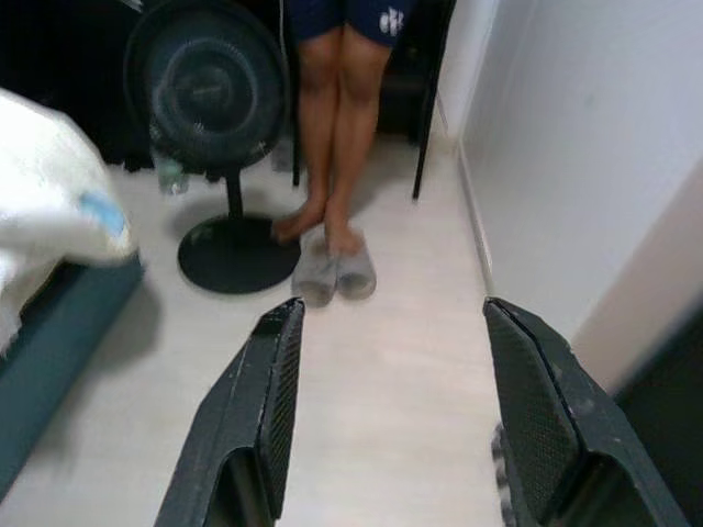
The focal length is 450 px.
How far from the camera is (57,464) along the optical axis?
79.3cm

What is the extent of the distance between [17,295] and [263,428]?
2.396 ft

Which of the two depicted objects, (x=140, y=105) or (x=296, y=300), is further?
(x=140, y=105)

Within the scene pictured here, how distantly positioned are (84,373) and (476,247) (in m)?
1.029

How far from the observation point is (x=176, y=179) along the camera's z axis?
4.362ft

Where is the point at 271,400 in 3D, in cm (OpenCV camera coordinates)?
(-1.3, 2.4, 7.6)

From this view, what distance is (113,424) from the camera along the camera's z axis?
0.845m

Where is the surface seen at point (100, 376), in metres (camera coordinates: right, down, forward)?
(-0.507, 0.238, 0.907)

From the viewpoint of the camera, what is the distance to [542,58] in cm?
95.0

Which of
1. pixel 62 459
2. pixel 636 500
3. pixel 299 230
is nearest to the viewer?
pixel 636 500

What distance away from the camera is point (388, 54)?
1025mm

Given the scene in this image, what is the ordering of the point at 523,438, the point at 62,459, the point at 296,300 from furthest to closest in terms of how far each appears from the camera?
the point at 62,459
the point at 296,300
the point at 523,438

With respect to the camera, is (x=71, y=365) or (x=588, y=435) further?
(x=71, y=365)

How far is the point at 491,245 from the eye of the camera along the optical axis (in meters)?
1.170

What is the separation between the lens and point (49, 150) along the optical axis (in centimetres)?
71.1

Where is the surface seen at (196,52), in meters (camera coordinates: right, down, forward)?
(-0.301, -0.402, 0.872)

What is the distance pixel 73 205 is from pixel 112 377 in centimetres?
43.1

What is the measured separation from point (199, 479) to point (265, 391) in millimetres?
17

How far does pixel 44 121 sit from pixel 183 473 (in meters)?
0.891

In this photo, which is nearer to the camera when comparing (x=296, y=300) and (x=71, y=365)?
(x=296, y=300)

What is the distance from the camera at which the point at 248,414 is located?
7.2 centimetres

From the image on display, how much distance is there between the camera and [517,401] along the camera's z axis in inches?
3.52

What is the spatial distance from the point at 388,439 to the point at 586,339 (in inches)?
15.80
